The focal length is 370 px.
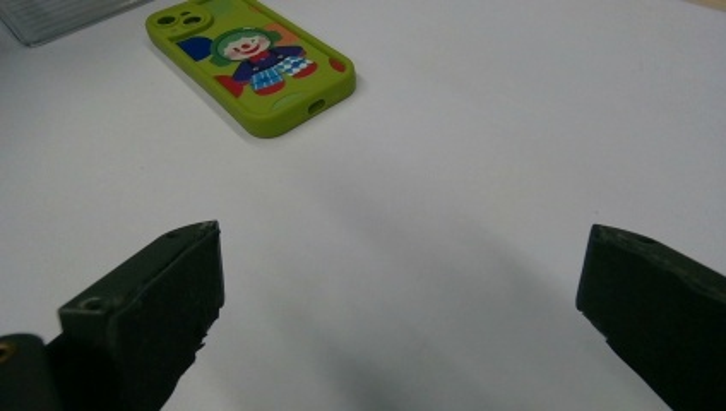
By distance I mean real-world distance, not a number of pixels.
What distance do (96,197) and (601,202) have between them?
243mm

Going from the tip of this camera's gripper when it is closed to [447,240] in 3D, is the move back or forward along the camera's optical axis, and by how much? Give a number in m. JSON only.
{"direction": "forward", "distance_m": 0.051}

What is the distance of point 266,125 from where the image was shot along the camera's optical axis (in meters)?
0.197

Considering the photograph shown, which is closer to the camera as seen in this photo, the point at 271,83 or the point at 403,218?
the point at 403,218

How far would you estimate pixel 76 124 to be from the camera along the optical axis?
8.43 inches

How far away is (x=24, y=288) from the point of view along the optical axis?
6.09 inches

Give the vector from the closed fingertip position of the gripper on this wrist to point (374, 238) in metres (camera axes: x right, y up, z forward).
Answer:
(-0.004, -0.008, 0.052)

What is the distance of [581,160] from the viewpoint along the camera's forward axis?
7.42 inches

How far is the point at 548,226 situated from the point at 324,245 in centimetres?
10.0

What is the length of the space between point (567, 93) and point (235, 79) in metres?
0.196

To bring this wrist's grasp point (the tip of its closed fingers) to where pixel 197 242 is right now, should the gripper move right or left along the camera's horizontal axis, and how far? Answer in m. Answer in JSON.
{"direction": "left", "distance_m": 0.043}

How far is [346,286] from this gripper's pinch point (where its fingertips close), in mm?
50

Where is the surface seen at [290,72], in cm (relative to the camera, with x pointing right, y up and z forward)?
(-4.3, 7.8, 21.9)

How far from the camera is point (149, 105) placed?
22.3cm

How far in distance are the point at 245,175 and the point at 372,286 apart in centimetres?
8.7

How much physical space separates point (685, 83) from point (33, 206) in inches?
14.33

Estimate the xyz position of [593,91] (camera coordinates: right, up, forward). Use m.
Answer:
(0.137, 0.068, 0.220)

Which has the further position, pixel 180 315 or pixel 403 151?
pixel 403 151

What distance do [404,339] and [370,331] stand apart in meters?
0.013

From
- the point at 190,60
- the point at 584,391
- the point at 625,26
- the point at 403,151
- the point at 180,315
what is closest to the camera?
the point at 180,315

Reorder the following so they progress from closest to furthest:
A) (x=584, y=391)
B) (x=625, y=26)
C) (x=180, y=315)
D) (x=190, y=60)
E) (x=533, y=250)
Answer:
(x=180, y=315) → (x=584, y=391) → (x=533, y=250) → (x=190, y=60) → (x=625, y=26)

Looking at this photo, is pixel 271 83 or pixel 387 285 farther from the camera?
pixel 271 83

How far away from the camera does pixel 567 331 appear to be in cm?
13.9

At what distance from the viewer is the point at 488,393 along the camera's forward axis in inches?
5.02

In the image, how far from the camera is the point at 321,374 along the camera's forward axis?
0.132 metres

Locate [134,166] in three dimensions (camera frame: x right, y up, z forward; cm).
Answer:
(-11.9, 2.0, 19.3)

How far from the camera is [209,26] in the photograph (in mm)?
253
